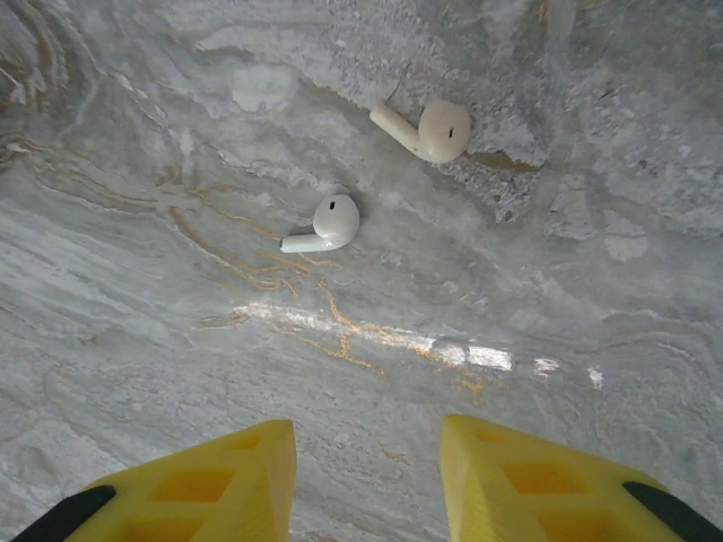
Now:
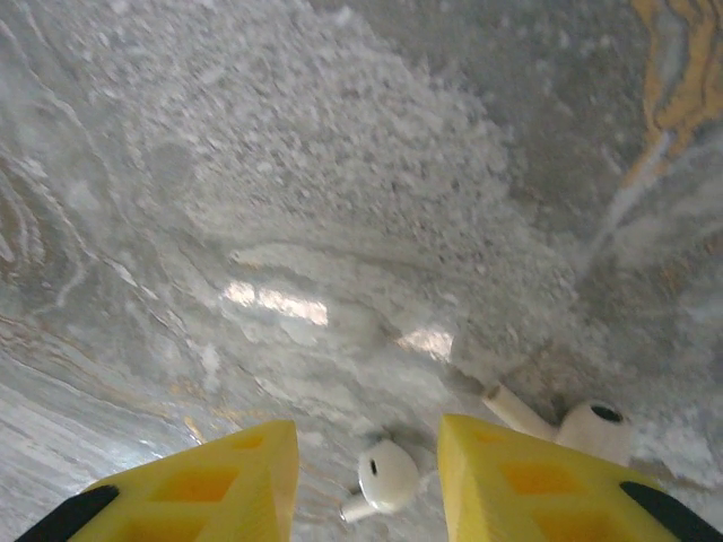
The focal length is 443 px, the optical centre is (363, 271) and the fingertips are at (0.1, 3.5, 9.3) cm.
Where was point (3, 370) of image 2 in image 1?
[36, 199]
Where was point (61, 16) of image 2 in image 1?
out of view
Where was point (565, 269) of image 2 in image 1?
[408, 1]
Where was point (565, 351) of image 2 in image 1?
[420, 68]
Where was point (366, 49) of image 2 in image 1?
out of view
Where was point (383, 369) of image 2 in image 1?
[305, 118]
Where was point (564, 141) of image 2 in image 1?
out of view
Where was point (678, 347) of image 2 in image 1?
[490, 46]
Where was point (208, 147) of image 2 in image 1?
out of view
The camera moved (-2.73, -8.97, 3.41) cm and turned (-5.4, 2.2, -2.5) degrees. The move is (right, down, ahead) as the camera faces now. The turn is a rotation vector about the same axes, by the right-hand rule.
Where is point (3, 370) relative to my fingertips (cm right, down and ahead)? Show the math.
Match in image 1: (36, 199)
Lens distortion: small
Corrected for the turn = (36, 199) rotated by (5.4, -2.2, 2.5) degrees = (6, 137)
Parallax in y = 137 - 370 = -233 px
Pixels from centre = 137 - 271 = -134 px
Depth = (focal length * move down - pixels from centre * move ahead) / parallax = (443 * (-8.97) - (-134) * 3.41) / (-233) = (-3973.71 - (-456.94)) / (-233) = -3516.77 / (-233) = 15.1 cm
Right of the camera = (x - centre x) * depth / focal length = (3 - 363) * 15.1 / 443 = -12.3 cm
Down from the camera = (y - centre y) * depth / focal length = (370 - 271) * 15.1 / 443 = 3.4 cm
From the fingertips = (right, down, depth) - fingertips = (-12.3, 3.4, 15.1) - (0.1, 3.5, 9.3) = (-12.4, -0.1, 5.8) cm
Is that point where the fingertips would close? no
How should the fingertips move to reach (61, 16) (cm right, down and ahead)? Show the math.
Match in image 1: out of view, so can't triangulate
Depth: about 9.2 cm
Right of the camera = (x - centre x) * depth / focal length = (61 - 363) * 9.2 / 443 = -6.3 cm
Down from the camera = (y - centre y) * depth / focal length = (16 - 271) * 9.2 / 443 = -5.3 cm
From the fingertips = (right, down, depth) - fingertips = (-6.3, -5.3, 9.2) - (0.1, 3.5, 9.3) = (-6.4, -8.8, -0.1) cm
Is that point where the fingertips would close? no
